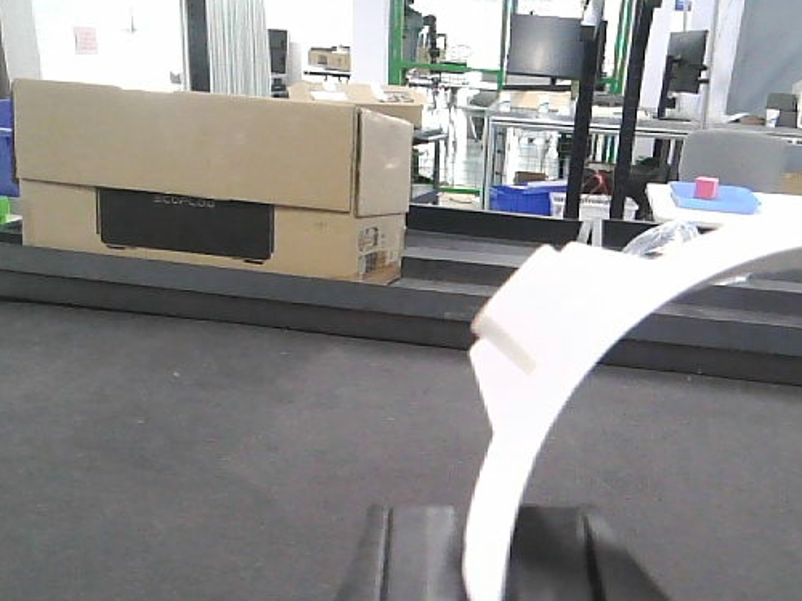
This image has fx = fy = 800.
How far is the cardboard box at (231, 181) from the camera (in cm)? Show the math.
Actual span ≈ 51.6 cm
Opposite edges: (17, 161), (408, 198)
Apparent span = √((408 - 17)² + (198 - 161)²) = 393 px
Distance = focal length · actual span / apparent span = 800 · 51.6 / 393 = 105.0 cm
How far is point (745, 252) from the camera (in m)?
0.113
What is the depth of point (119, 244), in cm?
108.1
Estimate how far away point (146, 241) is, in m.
1.075
